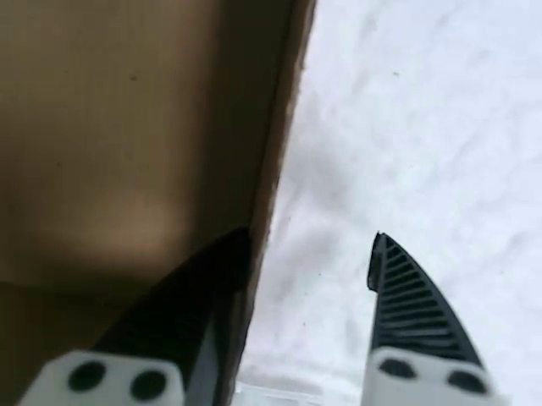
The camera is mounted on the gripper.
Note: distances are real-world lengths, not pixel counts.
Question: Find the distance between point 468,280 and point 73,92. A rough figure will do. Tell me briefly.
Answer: Around 0.15 m, point to point.

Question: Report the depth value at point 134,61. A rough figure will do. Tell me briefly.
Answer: Looks like 0.12 m.

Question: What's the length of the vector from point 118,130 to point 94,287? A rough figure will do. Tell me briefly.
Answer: About 0.06 m apart.

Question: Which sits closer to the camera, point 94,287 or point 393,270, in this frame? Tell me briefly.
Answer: point 393,270

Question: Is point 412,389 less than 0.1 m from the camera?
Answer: yes

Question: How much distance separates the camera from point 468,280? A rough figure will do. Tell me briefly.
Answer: Maybe 0.14 m.

